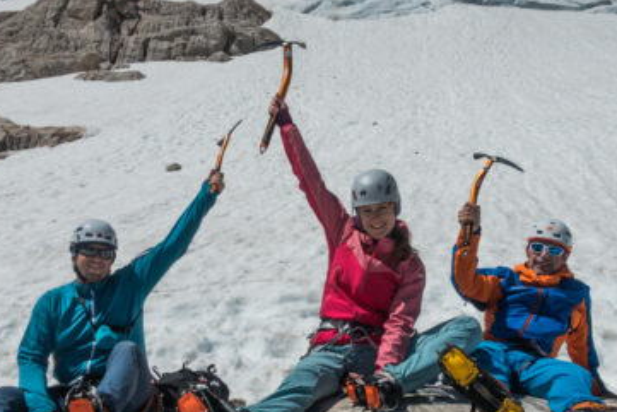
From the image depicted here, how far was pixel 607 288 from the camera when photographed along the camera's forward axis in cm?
614

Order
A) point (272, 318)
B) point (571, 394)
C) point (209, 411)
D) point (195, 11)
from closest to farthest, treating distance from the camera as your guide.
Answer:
point (209, 411), point (571, 394), point (272, 318), point (195, 11)

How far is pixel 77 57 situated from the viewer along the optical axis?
2511 cm

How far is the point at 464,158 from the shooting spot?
41.1ft

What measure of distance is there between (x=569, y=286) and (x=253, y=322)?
3409mm

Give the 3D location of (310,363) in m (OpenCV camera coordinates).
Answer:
(0.01, 0.94, 3.11)

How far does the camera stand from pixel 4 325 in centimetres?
599

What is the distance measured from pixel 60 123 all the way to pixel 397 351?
16.9 m

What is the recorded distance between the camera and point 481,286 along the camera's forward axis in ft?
12.5

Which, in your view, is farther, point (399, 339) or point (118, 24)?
point (118, 24)

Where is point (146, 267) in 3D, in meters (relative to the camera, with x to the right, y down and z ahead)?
(-1.14, 0.44, 3.73)

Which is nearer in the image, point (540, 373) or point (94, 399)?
point (94, 399)

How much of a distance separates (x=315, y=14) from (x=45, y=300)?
29.9m

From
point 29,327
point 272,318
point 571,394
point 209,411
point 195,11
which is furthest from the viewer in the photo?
point 195,11

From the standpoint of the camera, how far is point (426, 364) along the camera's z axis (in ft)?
9.70

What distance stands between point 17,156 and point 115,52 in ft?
43.5

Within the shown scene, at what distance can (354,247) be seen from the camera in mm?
3464

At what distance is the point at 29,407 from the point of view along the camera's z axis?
3.23m

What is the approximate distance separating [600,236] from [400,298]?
589 cm

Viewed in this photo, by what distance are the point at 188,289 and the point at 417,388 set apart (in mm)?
4310

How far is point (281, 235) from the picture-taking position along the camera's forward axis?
8.65 m

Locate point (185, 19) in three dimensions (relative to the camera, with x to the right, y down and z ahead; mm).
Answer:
(-6118, -9281, 27029)

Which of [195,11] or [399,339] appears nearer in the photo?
[399,339]
